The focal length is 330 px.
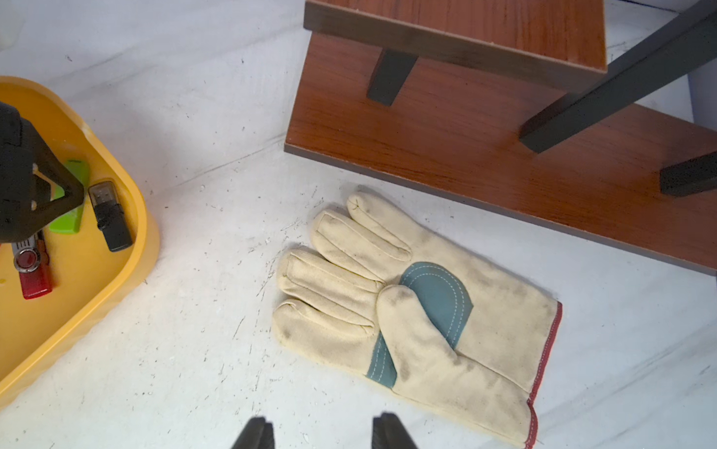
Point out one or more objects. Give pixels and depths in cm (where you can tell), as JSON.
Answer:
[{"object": "storage box", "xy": [120, 283], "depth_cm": 18.8}, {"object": "cream work glove", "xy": [417, 323], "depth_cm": 27.6}, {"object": "green usb flash drive", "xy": [71, 219]}]

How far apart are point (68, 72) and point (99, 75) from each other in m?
0.026

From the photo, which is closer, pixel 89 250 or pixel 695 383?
pixel 89 250

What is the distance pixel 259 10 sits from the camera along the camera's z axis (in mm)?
331

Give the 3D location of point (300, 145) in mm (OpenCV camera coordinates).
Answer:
(-53, -64, 294)

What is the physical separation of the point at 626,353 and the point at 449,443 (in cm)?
19.8

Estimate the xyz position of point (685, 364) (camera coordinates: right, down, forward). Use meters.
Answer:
(0.319, 0.131, 0.358)

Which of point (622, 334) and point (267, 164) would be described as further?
point (622, 334)

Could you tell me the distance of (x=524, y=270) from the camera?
33.8 centimetres

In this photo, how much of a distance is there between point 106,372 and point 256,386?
11.6cm

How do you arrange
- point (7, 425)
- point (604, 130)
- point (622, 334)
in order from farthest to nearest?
point (604, 130) → point (622, 334) → point (7, 425)

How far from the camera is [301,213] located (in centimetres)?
29.6

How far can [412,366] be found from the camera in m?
0.269

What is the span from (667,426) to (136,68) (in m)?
0.586

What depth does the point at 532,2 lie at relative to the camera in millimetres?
181

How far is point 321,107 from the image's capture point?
0.307 metres

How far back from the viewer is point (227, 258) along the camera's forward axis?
271mm

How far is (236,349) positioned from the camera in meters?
0.256
